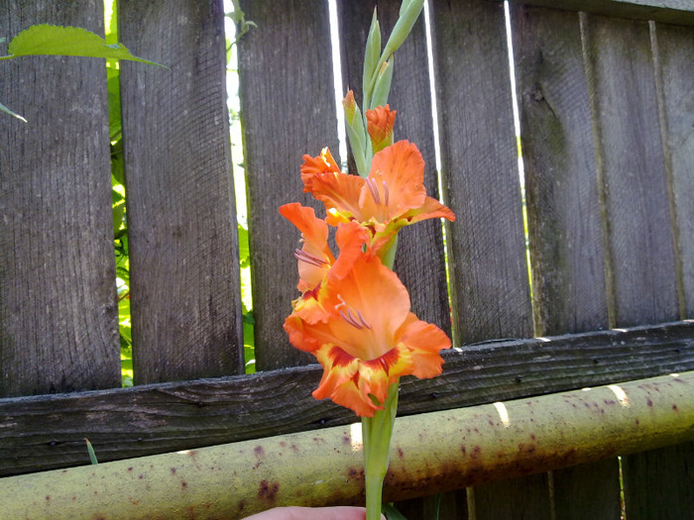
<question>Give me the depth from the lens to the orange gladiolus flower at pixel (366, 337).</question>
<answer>0.526 m or so.</answer>
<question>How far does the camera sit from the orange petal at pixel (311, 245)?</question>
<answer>It's 0.545 m away.</answer>
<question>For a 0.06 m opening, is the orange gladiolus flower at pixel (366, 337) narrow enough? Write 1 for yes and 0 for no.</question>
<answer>0</answer>
